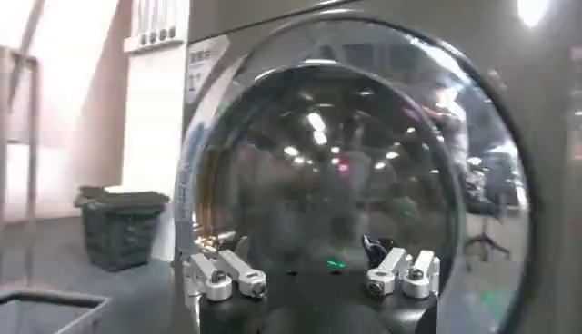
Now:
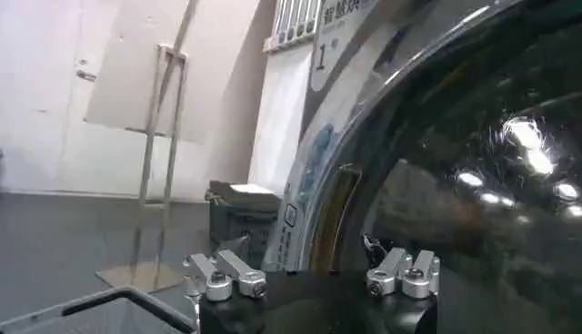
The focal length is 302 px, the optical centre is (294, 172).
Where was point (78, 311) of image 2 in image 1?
out of view
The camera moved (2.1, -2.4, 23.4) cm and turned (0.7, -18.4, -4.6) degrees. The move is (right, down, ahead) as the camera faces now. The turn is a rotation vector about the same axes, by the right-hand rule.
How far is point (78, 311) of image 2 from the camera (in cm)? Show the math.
In image 1: out of view, so can't triangulate
Depth by eye ≈ 71.9 cm
